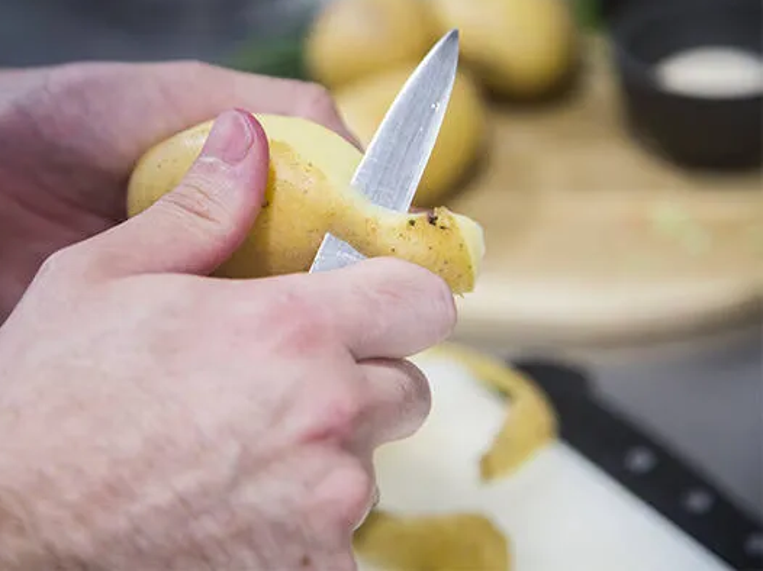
Q: Longest visible extent of the yellow potato at (316, 207) (centimetres)?
A: 10.7 cm
Q: the paring knife at (399, 144) how wide
Measure in centimetres.
A: 1.8 cm
Q: How far apart are the paring knife at (399, 144) and the yellow potato at (316, 207) in real space, point to point (centimetres)?
A: 3.1 cm
Q: Find the distance between the paring knife at (399, 144) and the camera. Measure in centimetres.
A: 53.0 cm
